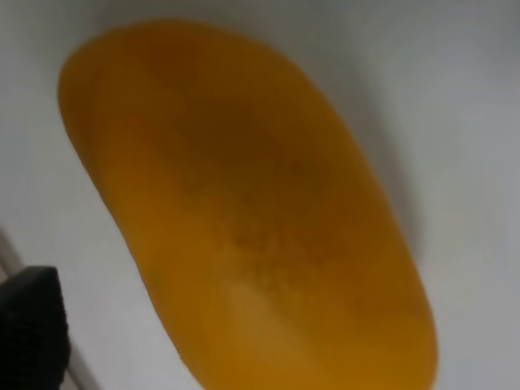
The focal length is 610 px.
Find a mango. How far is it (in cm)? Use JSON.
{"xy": [238, 218], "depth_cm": 12.7}
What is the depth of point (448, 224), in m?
0.190
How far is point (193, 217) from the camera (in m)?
0.127
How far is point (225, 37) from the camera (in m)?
0.140
